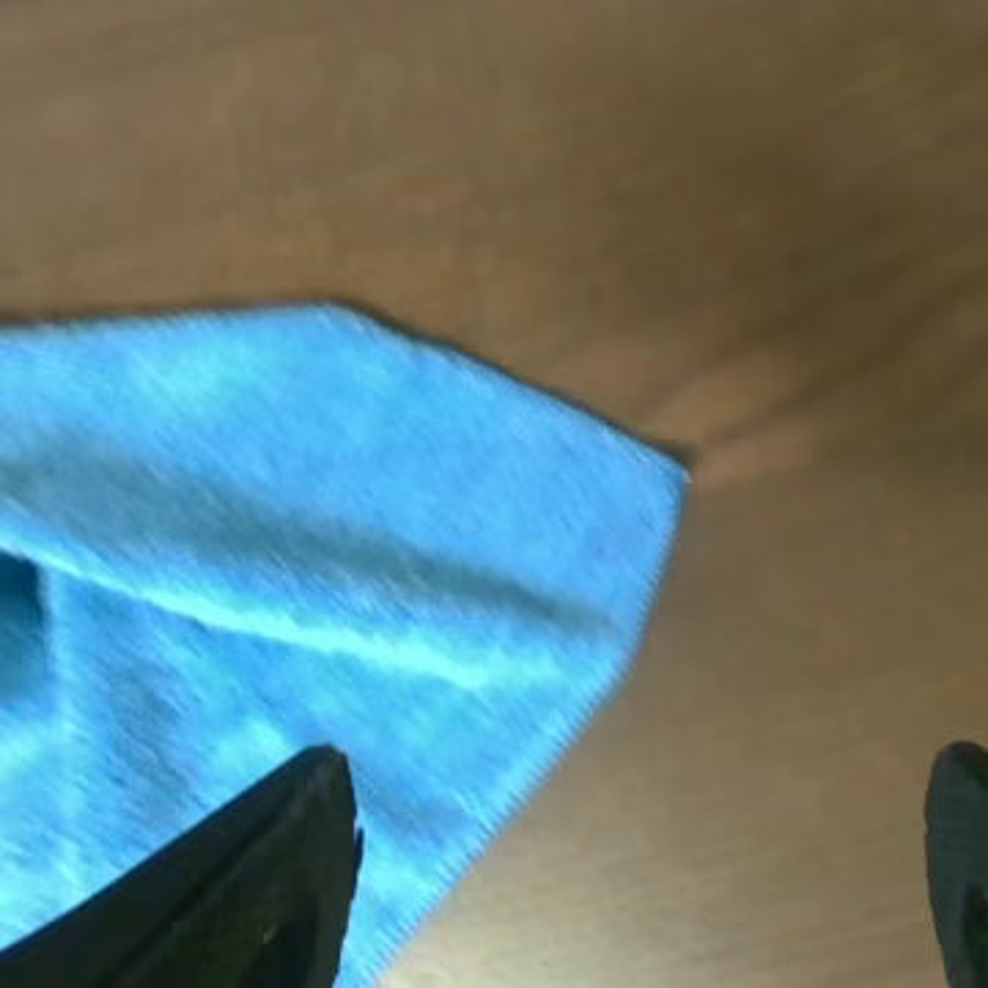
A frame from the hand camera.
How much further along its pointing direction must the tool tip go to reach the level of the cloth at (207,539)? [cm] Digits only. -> 16.3
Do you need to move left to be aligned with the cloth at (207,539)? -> Yes.
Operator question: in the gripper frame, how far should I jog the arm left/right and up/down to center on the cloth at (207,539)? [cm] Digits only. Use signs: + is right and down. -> [-12.7, 5.3]
